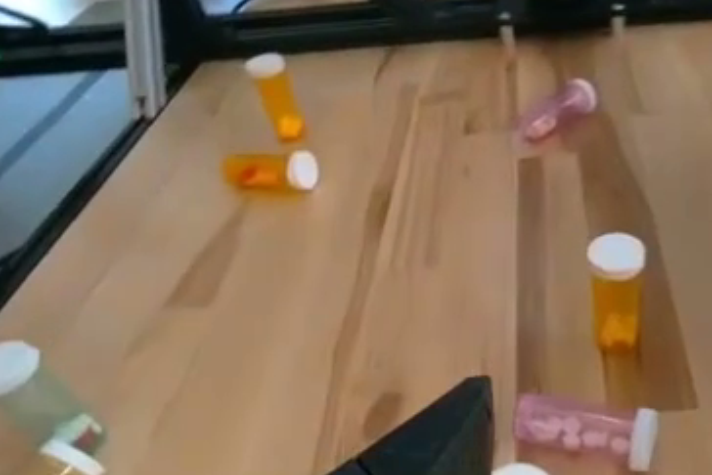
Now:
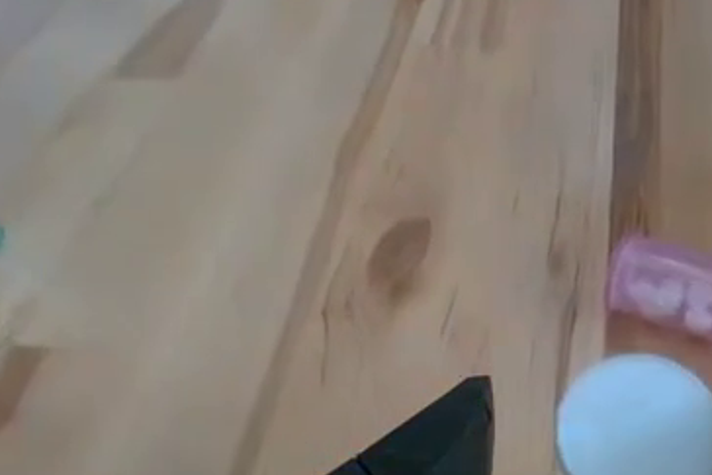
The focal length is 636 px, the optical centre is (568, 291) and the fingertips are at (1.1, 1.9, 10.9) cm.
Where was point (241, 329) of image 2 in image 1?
out of view
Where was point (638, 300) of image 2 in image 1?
[534, 432]
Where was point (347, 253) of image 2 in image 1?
[346, 423]
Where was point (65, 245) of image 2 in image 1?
[152, 434]
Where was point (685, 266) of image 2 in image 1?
[561, 408]
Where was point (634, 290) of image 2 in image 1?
[532, 425]
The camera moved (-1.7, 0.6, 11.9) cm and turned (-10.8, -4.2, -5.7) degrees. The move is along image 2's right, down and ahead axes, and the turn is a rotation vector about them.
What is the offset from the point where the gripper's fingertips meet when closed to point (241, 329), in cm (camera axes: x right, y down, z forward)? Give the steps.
Match in image 1: out of view, so can't triangulate
Depth ≈ 18.4 cm
Right of the camera = (x − centre x) × depth / focal length = (241 − 568) × 18.4 / 636 = -9.5 cm
Down from the camera = (y − centre y) × depth / focal length = (329 − 291) × 18.4 / 636 = 1.1 cm
From the fingertips = (right, down, depth) − fingertips = (-9.5, 1.1, 18.4) − (1.1, 1.9, 10.9) = (-10.6, -0.8, 7.5) cm
Is that point where the fingertips would close? no
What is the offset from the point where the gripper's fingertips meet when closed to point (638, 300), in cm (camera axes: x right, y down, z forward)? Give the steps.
Match in image 1: (534, 432)
Lens distortion: small
With the camera's turn undone = (534, 432) rotated by (10.8, 4.2, 5.7) degrees = (573, 308)
Parallax in x = 573 − 638 = -65 px
Pixels from centre = 573 − 568 = 5 px
Depth = (focal length × move right − pixels from centre × move ahead) / parallax = (636 × (-1.7) − 5 × 11.9) / (-65) = (-1081.2 − 59.5) / (-65) = -1140.7 / (-65) = 17.5 cm
Right of the camera = (x − centre x) × depth / focal length = (638 − 568) × 17.5 / 636 = 1.9 cm
Down from the camera = (y − centre y) × depth / focal length = (300 − 291) × 17.5 / 636 = 0.2 cm
From the fingertips = (right, down, depth) − fingertips = (1.9, 0.2, 17.5) − (1.1, 1.9, 10.9) = (0.8, -1.7, 6.6) cm
Is that point where the fingertips would close? no
